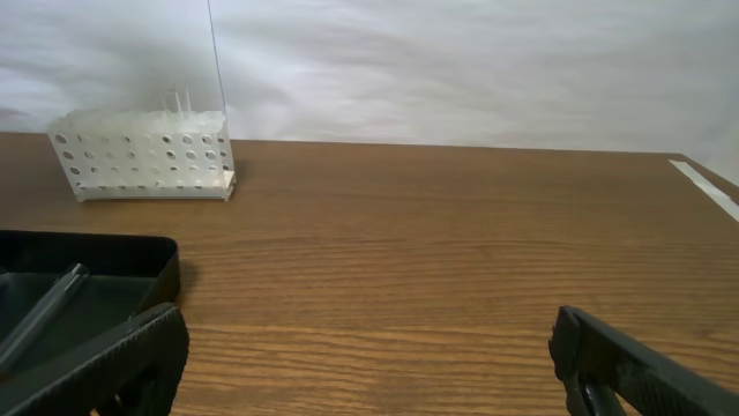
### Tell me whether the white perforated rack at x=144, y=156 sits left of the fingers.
Yes

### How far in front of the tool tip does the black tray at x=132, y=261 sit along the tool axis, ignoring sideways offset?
20 centimeters

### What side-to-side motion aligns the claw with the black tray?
Left by 21 centimeters

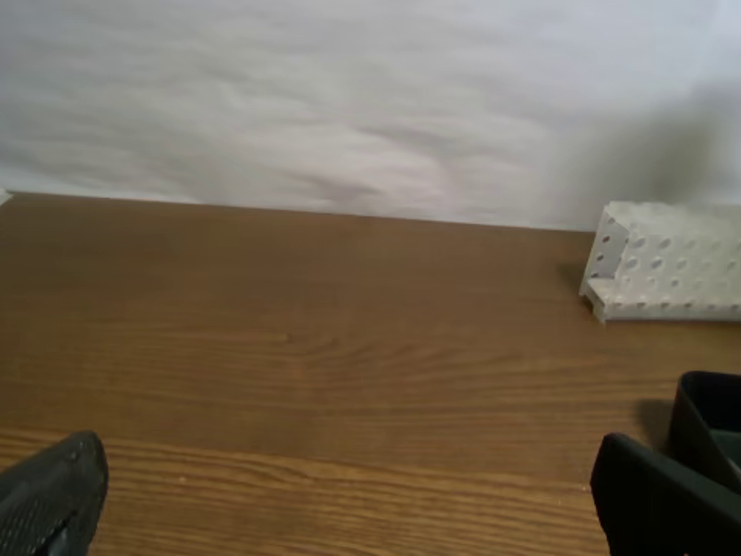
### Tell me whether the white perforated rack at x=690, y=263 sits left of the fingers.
No

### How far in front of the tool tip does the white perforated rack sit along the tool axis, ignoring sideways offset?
33 centimeters

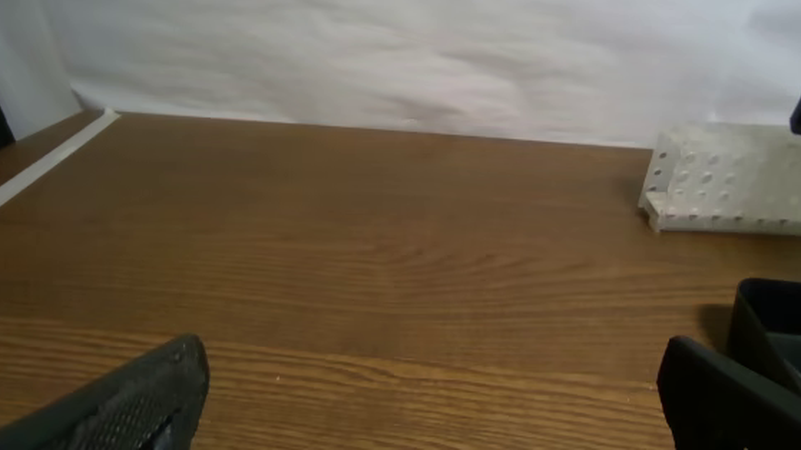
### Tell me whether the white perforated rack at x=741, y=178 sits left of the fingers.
No

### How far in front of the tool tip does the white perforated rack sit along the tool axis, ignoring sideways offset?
33 centimeters

